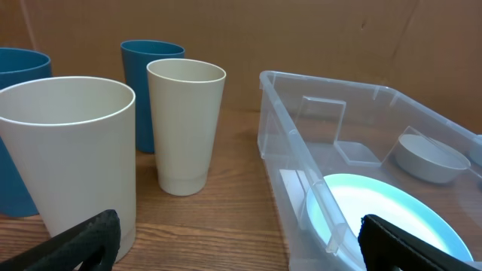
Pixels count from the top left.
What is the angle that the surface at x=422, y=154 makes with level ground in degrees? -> 87°.
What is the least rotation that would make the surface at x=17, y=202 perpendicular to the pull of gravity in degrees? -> 84°.
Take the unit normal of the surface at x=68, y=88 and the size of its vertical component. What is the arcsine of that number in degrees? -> 9°.
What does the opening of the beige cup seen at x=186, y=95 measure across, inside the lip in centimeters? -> 8.5 cm.
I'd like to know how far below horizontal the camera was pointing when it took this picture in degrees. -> 29°.
